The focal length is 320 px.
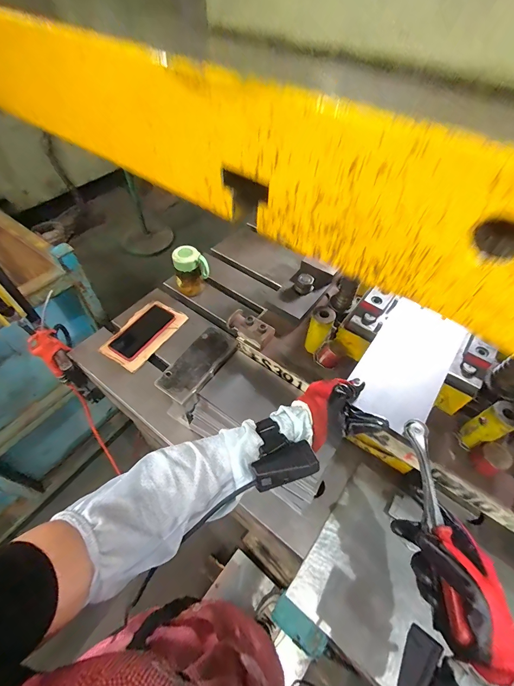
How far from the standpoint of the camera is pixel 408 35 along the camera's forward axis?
0.553 ft

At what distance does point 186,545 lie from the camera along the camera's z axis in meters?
1.227

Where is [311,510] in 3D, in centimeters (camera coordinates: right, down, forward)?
(9.9, 30.4, 57.1)

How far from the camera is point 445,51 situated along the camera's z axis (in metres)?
0.164

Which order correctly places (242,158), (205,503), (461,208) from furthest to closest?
(205,503) > (242,158) > (461,208)

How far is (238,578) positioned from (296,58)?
1.441 m

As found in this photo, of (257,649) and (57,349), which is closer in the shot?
(257,649)

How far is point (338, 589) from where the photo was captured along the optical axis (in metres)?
0.506

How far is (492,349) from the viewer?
1.663ft

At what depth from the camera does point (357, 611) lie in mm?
491

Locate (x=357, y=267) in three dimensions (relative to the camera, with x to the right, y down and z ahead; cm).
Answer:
(6.4, -4.8, 20.2)

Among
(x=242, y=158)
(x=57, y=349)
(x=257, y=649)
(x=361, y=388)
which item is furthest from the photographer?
(x=57, y=349)

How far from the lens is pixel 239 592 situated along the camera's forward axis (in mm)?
1147

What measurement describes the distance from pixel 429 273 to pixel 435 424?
0.446 meters

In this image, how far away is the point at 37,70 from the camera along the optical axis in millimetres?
445

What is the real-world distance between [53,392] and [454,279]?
1292mm

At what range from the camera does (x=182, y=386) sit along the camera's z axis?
1.930 ft

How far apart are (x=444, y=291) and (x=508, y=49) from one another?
0.380 ft

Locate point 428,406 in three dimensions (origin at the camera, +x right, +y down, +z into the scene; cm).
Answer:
(24.8, 9.2, 45.8)

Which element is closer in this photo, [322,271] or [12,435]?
[322,271]

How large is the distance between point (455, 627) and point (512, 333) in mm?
304

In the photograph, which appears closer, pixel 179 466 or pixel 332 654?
pixel 179 466

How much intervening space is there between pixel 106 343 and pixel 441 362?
0.709 m
